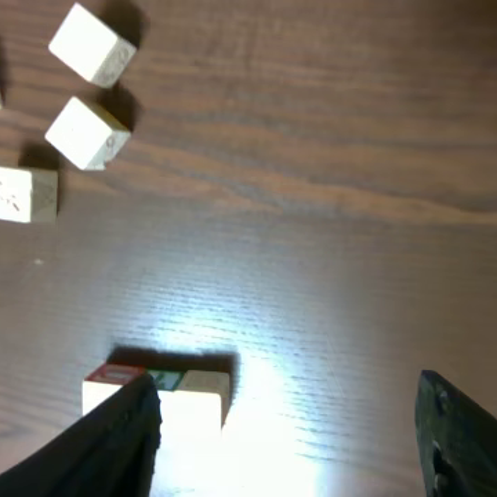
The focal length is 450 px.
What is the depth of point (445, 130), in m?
0.26
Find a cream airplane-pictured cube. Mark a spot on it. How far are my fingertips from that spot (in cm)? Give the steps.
Where the fingertips would meet: pixel (278, 411), depth ≈ 9.5 cm
Cream airplane-pictured cube: pixel (21, 187), depth ≈ 26.3 cm
Ahead = object depth - fingertip depth = 26.3 - 9.5 = 16.8 cm
Right of the fingertips ≈ -15.2 cm
Down from the fingertips ≈ -7.0 cm
Distance = sqrt(ahead^2 + right^2 + down^2) = sqrt(16.8^2 + (-15.2)^2 + (-7.0)^2) = 23.7 cm
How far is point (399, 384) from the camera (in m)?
0.29
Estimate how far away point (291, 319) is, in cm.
29.2
